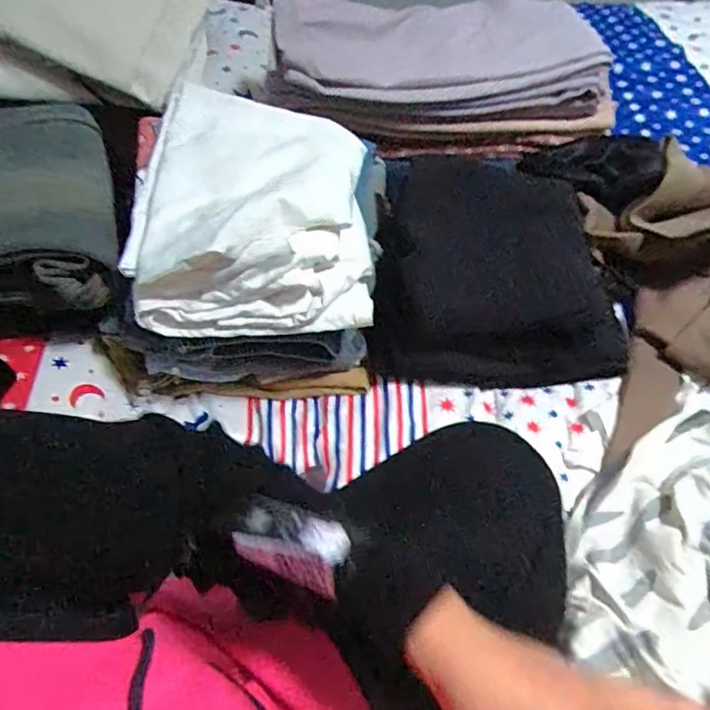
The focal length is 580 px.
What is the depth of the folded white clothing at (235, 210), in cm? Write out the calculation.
Opposite edges: (132, 211), (376, 210)
Real size: about 25.8 cm
Size in pixels = sqrt((376 - 132)^2 + (211 - 210)^2) = 244 px
Depth = focal length * real size / size in pixels = 580 * 25.8 / 244 = 61.3 cm
